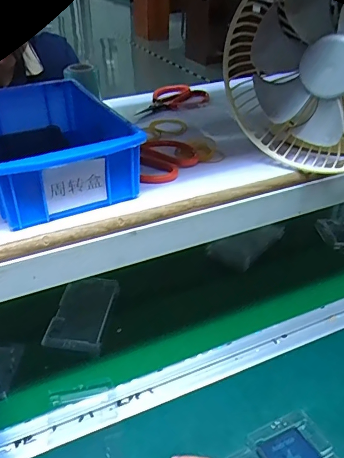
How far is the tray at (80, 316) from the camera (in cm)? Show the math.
Endpoints: (95, 277), (71, 351)
True size ≈ 10.4 cm
Size in pixels = √((95 - 71)² + (351 - 277)²) = 78 px
Focal length ≈ 440 px
Depth = focal length × true size / size in pixels = 440 × 10.4 / 78 = 58.7 cm
